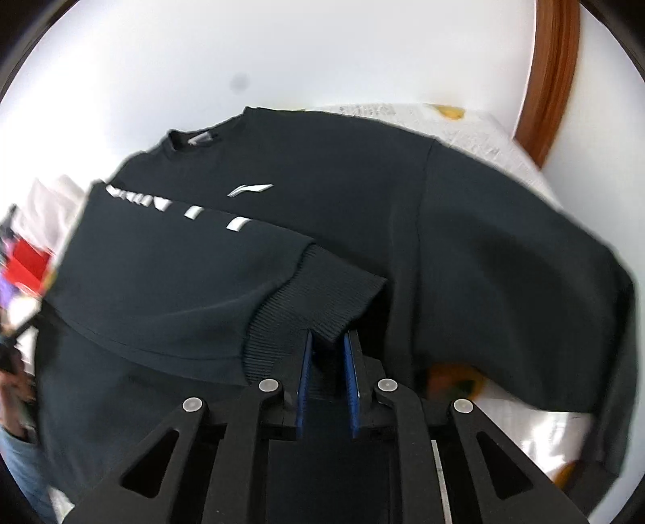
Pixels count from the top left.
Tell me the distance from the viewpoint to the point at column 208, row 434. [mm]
57 mm
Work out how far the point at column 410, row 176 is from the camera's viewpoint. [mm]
198 mm
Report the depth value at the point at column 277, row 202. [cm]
20.4 cm
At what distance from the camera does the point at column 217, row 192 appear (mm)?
229 mm
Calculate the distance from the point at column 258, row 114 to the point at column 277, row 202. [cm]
20.4 cm
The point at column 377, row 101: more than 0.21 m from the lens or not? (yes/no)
yes
